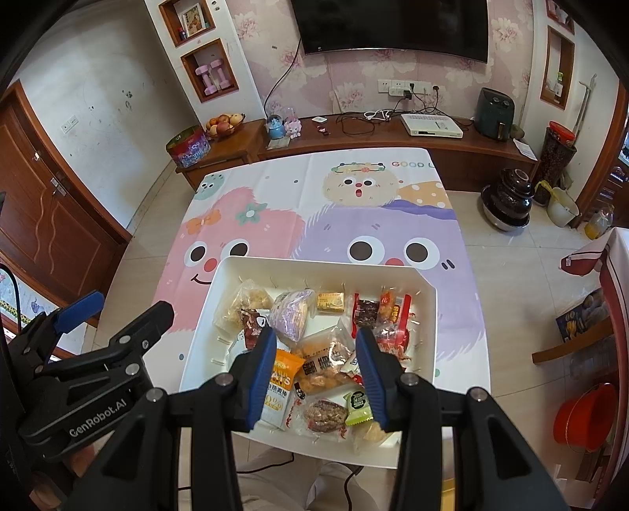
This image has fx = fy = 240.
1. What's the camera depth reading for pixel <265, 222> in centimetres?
49.8
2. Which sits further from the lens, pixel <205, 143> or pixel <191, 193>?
pixel <191, 193>
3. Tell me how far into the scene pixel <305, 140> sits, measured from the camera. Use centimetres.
120.0
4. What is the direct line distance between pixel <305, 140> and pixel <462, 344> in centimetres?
126.0
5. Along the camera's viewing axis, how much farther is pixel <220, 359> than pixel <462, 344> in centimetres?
4.8
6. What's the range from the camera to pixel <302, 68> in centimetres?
104.4
